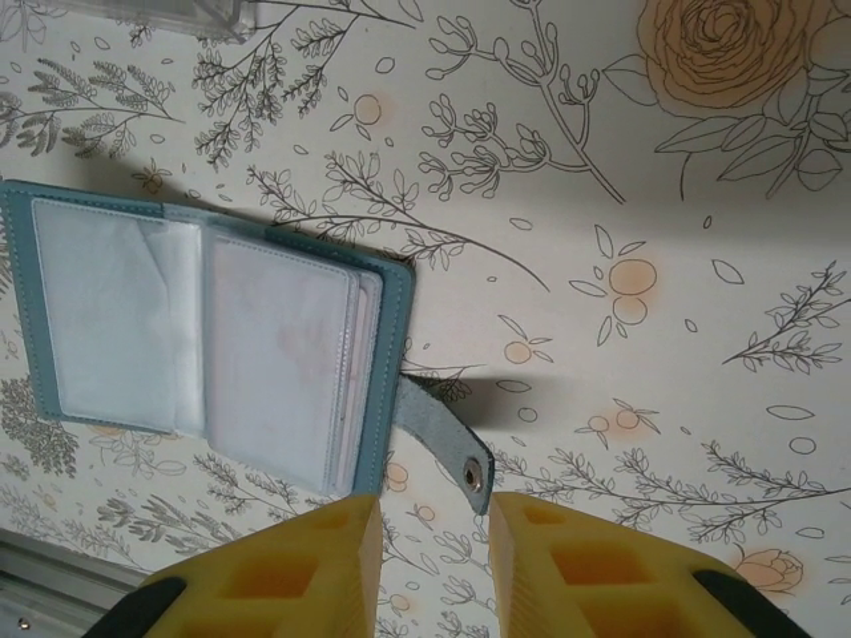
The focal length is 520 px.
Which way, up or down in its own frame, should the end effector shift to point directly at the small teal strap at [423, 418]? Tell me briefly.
The gripper should go down.

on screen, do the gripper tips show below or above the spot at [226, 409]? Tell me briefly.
The gripper tips appear below the spot at [226, 409] in the image.

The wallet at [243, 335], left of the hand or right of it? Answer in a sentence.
With respect to the fingers, the wallet at [243, 335] is located on the left.

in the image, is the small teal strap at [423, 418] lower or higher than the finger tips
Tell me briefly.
In the image, the small teal strap at [423, 418] appears higher than the finger tips.

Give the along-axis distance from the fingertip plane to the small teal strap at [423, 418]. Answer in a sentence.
The fingertips would come level with the small teal strap at [423, 418] after a forward move of 3.2in.

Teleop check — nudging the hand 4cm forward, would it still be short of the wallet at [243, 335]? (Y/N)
Y

